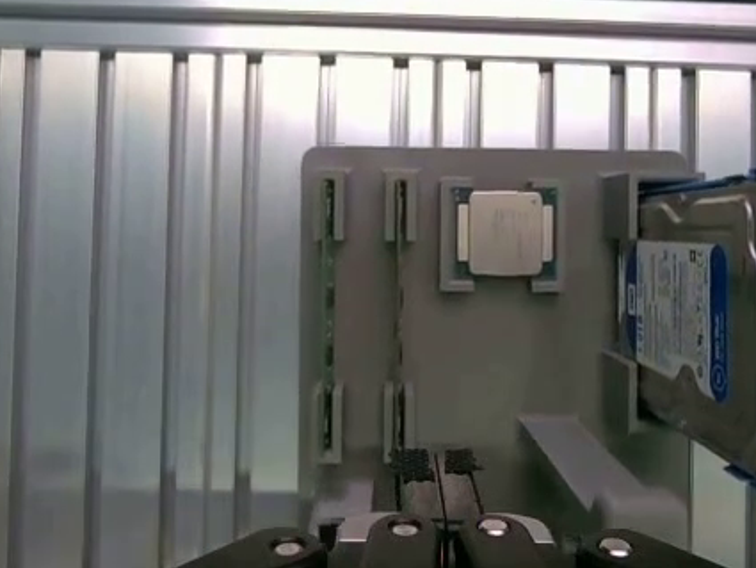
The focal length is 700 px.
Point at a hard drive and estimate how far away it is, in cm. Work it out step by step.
Location: (731, 339)
Endpoints: (731, 184), (731, 463)
Span in the image = 463 - 184 = 279 px
Actual span ~ 10.2 cm
Distance from the camera = focal length * actual span / span in the image = 700 * 10.2 / 279 = 25.6 cm
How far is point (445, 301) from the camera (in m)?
0.371
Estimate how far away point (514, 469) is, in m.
0.369
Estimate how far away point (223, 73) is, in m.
0.380
